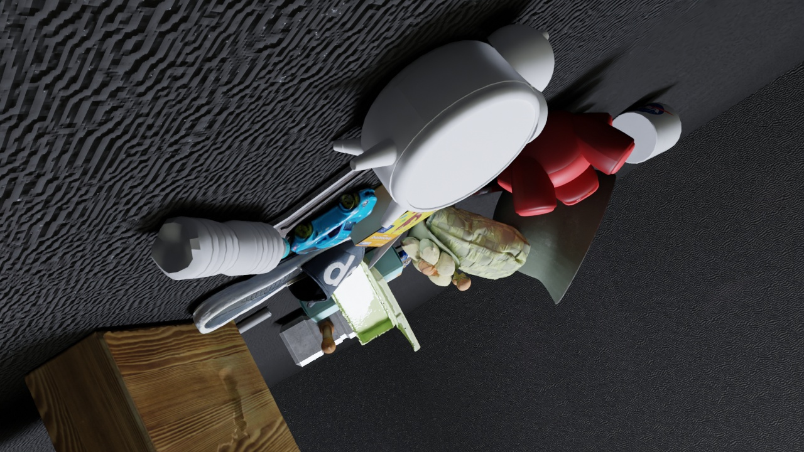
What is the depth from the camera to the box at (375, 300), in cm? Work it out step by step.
Opposite edges: (360, 262), (417, 350)
Real span across the view: about 16.1 cm
Span in the image = sqrt((417 - 360)^2 + (350 - 262)^2) = 105 px
Focal length: about 580 px
Depth = focal length * real span / span in the image = 580 * 16.1 / 105 = 88.9 cm
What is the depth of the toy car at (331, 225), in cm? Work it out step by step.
Opposite edges: (290, 252), (375, 194)
Real span across the view: about 10.5 cm
Span in the image = sqrt((375 - 290)^2 + (252 - 194)^2) = 103 px
Depth = focal length * real span / span in the image = 580 * 10.5 / 103 = 59.1 cm
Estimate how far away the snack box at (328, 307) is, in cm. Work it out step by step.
Opposite edges: (306, 314), (403, 256)
Real span across the view: about 18.5 cm
Span in the image = sqrt((403 - 306)^2 + (314 - 256)^2) = 113 px
Depth = focal length * real span / span in the image = 580 * 18.5 / 113 = 95.0 cm
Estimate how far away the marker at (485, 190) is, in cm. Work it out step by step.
Opposite edges: (471, 195), (502, 188)
Real span across the view: about 5.2 cm
Span in the image = sqrt((502 - 471)^2 + (195 - 188)^2) = 32 px
Depth = focal length * real span / span in the image = 580 * 5.2 / 32 = 94.2 cm
